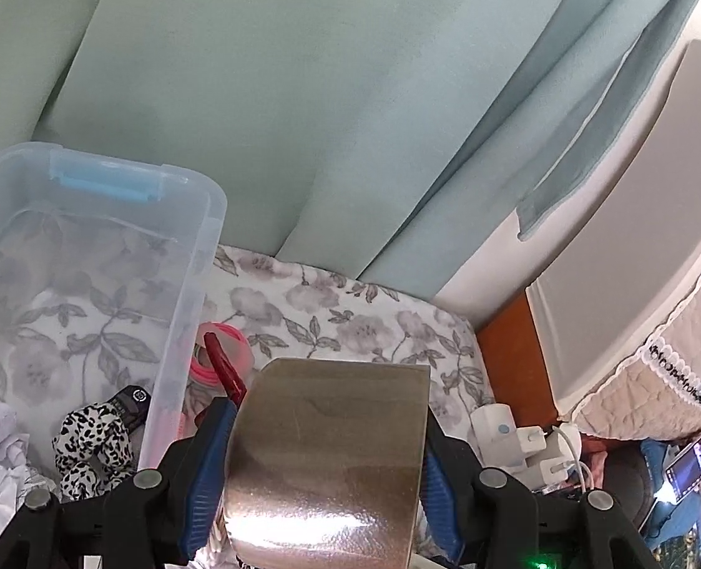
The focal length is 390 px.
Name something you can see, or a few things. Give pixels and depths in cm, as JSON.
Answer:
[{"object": "bin", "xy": [24, 328], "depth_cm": 27.0}, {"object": "tape roll", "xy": [327, 471], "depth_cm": 9.3}]

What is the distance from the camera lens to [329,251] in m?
0.45

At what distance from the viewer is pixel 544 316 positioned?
0.45 metres

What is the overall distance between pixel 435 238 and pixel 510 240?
0.420 ft

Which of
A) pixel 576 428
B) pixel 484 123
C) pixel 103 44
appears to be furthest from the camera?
pixel 576 428

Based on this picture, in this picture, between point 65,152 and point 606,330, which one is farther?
point 606,330

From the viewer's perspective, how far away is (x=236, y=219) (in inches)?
16.20

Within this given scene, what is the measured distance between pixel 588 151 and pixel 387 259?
0.890 ft

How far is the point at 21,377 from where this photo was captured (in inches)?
9.49

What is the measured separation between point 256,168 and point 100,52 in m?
0.19

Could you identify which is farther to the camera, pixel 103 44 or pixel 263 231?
pixel 263 231

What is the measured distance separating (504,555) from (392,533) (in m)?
0.04

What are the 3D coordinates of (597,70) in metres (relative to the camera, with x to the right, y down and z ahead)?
(0.229, -0.196, 0.255)

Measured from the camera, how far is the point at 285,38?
251 millimetres

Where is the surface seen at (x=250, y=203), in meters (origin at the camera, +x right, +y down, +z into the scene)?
(-0.106, -0.088, 0.396)

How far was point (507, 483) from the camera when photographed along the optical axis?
2.92 inches

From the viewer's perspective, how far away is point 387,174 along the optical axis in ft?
1.17

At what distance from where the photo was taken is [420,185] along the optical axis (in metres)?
0.37
